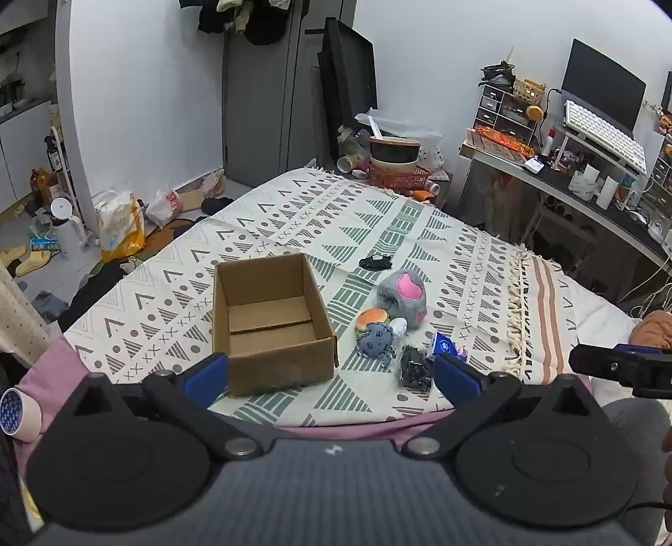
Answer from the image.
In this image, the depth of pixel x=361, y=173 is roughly 108.2 cm.
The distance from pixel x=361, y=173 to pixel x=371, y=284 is 61.6 cm.
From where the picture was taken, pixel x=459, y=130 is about 110.7 cm away.
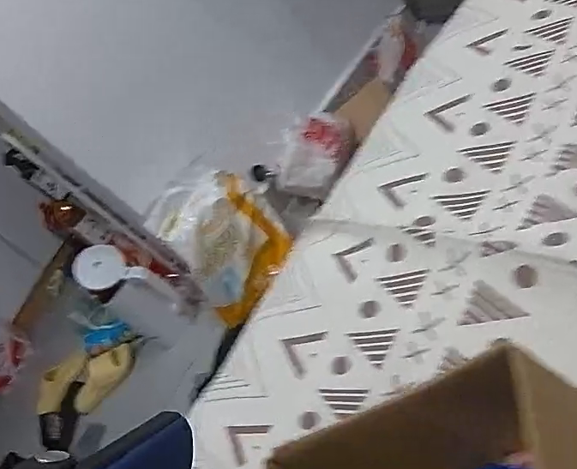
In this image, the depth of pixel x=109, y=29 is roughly 134.0 cm.
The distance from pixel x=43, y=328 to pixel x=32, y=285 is 24.8 cm.
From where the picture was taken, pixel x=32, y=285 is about 252.9 cm away.
